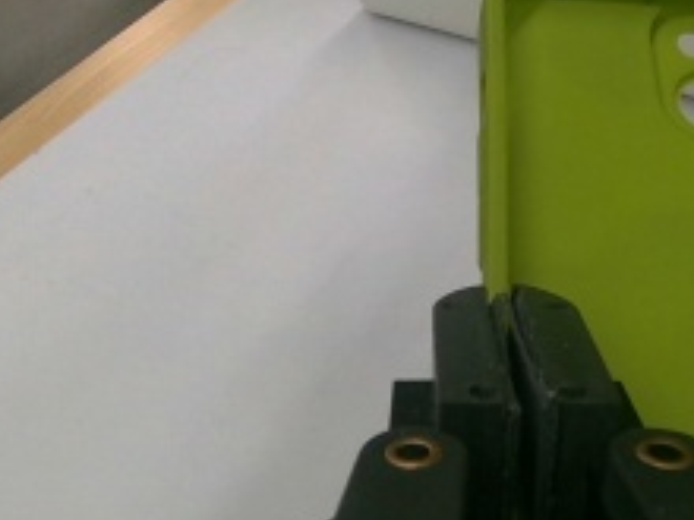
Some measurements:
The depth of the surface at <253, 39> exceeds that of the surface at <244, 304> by 13.1 cm.
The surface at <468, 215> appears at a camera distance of 28.8 cm.
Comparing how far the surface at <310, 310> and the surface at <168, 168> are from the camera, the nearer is the surface at <310, 310>.
